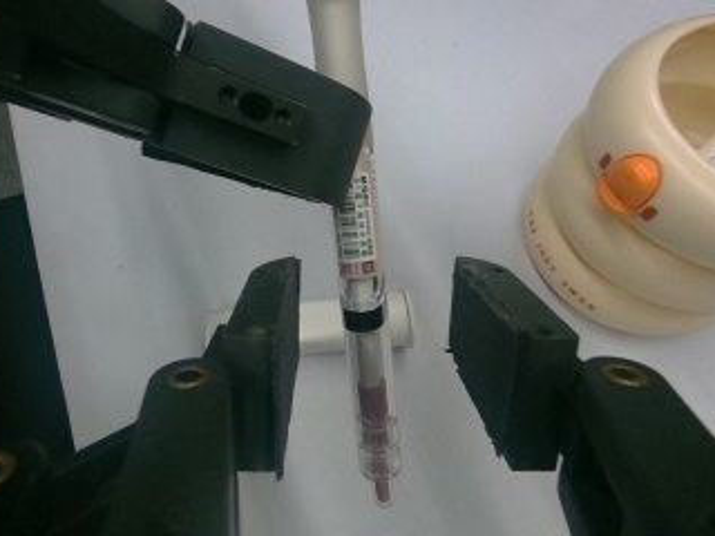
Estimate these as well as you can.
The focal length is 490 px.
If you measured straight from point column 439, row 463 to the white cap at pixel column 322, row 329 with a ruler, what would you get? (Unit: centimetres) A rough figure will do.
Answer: 7 cm.
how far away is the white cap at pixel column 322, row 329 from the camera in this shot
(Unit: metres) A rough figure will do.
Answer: 0.20 m.
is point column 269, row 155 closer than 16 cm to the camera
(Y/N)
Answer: Y.
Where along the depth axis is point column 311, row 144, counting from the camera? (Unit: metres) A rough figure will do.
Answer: 0.10 m.
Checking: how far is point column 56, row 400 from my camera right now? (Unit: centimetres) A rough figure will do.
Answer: 21 cm.
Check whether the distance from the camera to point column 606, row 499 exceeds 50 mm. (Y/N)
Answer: Y.
